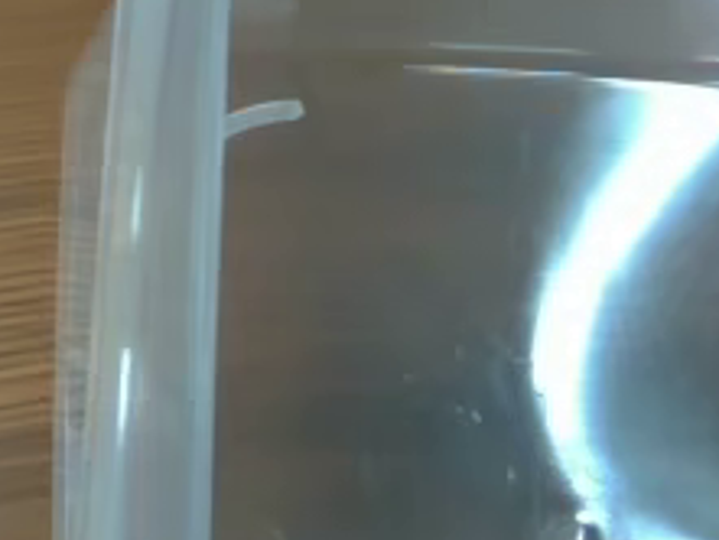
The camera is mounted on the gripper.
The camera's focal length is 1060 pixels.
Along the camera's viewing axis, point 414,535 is 26.9 cm out.
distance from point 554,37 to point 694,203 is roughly 5.8 cm
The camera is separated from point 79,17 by 22.7 cm.
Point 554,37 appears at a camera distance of 27.1 cm.
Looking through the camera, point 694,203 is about 29.2 cm away.
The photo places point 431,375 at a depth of 26.9 cm.
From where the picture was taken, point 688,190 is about 29.1 cm away.
